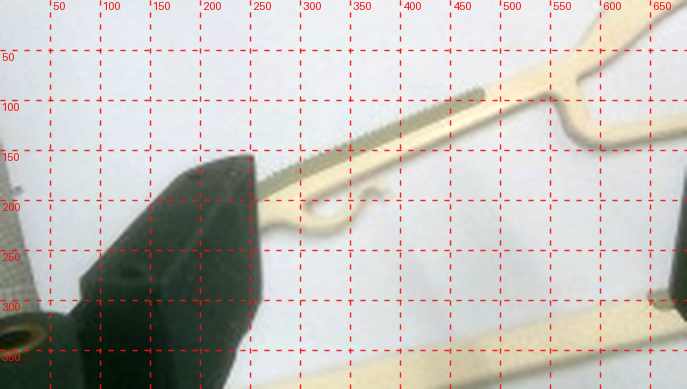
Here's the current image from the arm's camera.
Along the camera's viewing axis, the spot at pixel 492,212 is 19 centimetres out.
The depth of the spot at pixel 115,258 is 8 centimetres.
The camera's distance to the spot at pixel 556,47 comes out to 22 centimetres.
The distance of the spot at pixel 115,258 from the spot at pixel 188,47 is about 17 centimetres.
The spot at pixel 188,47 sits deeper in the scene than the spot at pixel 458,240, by 4 centimetres.
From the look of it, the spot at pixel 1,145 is 23 centimetres from the camera.
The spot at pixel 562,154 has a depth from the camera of 20 centimetres.
